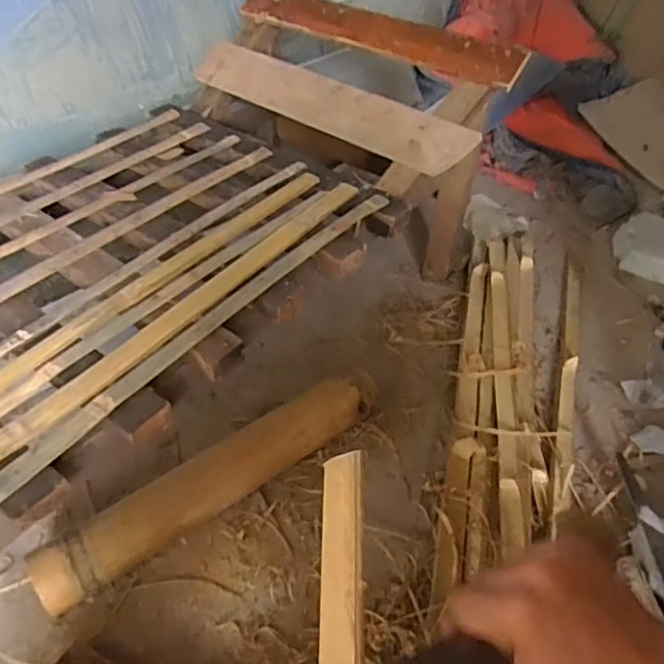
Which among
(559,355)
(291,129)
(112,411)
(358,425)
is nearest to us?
(112,411)

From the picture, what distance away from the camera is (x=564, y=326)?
122.7cm

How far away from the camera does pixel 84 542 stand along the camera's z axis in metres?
0.790

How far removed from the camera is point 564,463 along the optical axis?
0.978 meters

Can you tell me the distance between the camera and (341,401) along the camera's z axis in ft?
3.159

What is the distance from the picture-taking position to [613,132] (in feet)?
5.939

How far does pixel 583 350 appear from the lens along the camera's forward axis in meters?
1.178

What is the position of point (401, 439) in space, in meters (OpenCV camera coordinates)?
(0.124, 0.192, 1.024)

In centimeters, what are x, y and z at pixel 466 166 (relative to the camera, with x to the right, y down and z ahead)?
(27.4, -33.6, 115.7)

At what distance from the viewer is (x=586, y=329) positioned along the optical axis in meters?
1.224

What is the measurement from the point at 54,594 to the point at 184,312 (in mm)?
407

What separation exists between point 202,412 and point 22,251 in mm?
396

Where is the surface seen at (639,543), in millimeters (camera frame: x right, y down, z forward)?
(450, 310, 835)

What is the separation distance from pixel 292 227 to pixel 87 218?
1.139 ft

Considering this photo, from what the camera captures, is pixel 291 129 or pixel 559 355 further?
pixel 291 129

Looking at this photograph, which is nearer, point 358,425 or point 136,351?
point 136,351

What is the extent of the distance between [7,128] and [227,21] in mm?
601

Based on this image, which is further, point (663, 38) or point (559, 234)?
point (663, 38)

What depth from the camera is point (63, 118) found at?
4.259ft

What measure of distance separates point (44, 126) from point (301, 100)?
0.605m

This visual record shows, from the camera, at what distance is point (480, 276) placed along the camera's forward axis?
4.259 feet

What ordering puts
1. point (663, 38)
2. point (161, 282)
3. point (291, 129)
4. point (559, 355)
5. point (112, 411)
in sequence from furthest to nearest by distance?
point (663, 38) → point (291, 129) → point (559, 355) → point (161, 282) → point (112, 411)

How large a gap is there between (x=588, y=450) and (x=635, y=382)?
0.645 feet
